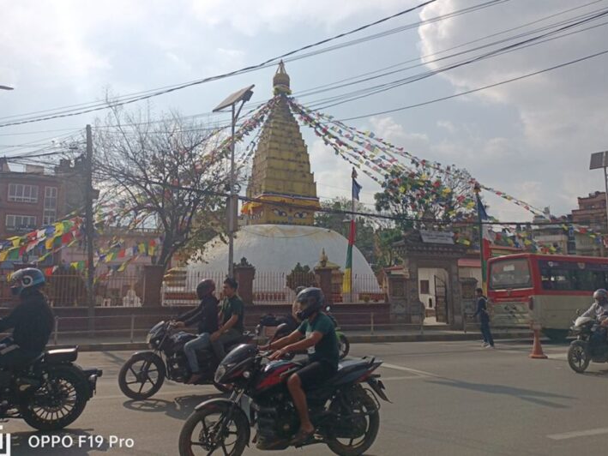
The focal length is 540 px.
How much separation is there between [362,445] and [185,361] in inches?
118

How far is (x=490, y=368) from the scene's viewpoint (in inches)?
440

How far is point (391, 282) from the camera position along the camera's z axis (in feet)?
76.5

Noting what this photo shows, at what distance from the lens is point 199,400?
7486mm

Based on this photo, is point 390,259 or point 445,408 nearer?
point 445,408

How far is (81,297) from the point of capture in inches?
747

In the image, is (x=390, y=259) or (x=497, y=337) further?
(x=390, y=259)

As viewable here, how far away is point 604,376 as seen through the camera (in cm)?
997

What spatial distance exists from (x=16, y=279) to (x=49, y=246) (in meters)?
15.3

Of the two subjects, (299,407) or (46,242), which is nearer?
(299,407)

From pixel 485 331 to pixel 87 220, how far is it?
1315 cm

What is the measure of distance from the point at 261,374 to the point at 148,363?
11.1 ft

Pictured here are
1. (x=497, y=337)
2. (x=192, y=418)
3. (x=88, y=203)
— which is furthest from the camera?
(x=497, y=337)

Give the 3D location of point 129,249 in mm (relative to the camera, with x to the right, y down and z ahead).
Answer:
(-7387, 891, 22846)

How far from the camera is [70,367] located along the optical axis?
586cm

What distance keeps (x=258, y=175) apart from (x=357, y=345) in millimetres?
19921

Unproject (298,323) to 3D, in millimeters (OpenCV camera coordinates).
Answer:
(-98, 1808, 10195)

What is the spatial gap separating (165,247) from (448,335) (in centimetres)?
1148

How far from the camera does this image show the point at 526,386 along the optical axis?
8.90 metres

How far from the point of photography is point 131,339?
52.1ft

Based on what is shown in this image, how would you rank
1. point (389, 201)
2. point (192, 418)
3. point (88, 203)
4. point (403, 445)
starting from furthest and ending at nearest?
1. point (389, 201)
2. point (88, 203)
3. point (403, 445)
4. point (192, 418)

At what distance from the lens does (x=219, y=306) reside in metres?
7.72

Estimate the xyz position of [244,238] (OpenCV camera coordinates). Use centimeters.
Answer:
(-342, 62, 3111)
